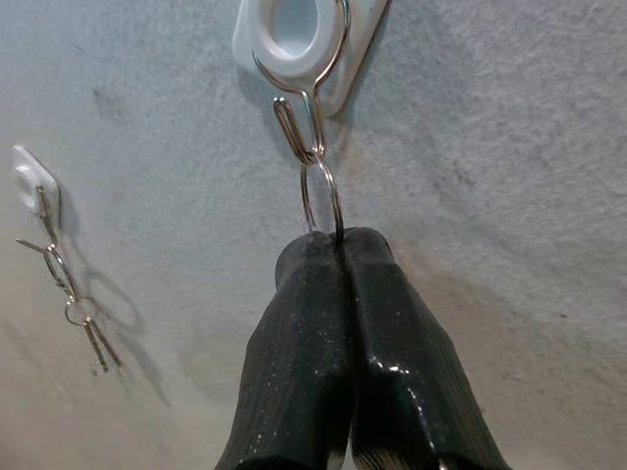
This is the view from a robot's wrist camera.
distance pixel <440, 240> to the hook at <312, 92>	0.05 m
farther object (pixel <522, 348> | pixel <241, 276>)	pixel <241, 276>
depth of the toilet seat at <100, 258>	not in this picture
